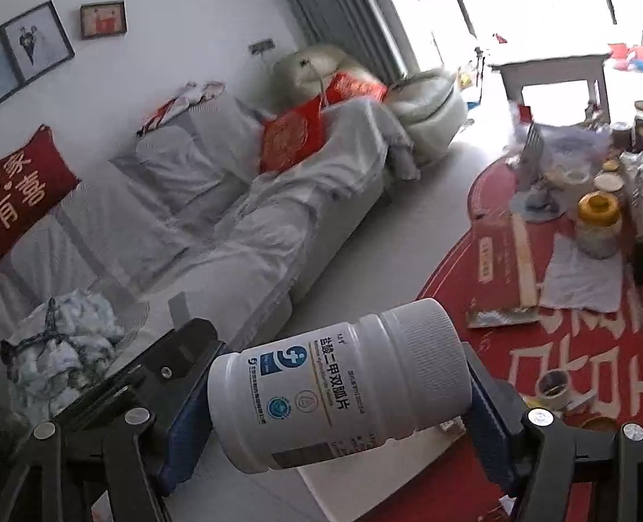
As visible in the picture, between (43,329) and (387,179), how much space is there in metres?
1.623

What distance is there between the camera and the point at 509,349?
0.474 meters

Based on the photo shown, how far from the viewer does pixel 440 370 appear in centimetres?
7.7

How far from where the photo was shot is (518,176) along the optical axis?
0.905 meters

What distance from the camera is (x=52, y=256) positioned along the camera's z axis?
1092 millimetres

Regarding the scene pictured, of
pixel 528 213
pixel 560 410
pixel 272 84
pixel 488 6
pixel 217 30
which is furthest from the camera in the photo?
pixel 488 6

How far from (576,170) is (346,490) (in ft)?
2.376

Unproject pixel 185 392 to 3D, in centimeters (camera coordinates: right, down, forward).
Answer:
(-3.6, 3.5, 8.2)

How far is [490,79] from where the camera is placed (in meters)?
2.801

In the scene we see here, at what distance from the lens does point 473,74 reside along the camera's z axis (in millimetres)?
2780

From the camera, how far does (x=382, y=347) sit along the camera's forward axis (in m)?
0.081

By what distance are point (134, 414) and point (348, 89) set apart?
88.51 inches

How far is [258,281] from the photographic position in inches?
43.28

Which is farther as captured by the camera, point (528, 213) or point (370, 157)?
point (370, 157)

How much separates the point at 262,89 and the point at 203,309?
180.3 centimetres

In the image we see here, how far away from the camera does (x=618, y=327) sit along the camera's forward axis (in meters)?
0.387

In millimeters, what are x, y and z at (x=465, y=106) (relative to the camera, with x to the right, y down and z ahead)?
(984, -1070, 2095)

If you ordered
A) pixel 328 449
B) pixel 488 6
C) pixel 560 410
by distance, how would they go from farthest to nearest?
1. pixel 488 6
2. pixel 560 410
3. pixel 328 449

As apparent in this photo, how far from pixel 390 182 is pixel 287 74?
1041 mm

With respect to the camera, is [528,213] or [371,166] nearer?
[528,213]

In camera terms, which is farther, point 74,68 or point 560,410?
point 74,68

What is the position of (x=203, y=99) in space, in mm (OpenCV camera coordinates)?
(-643, -860, 1663)
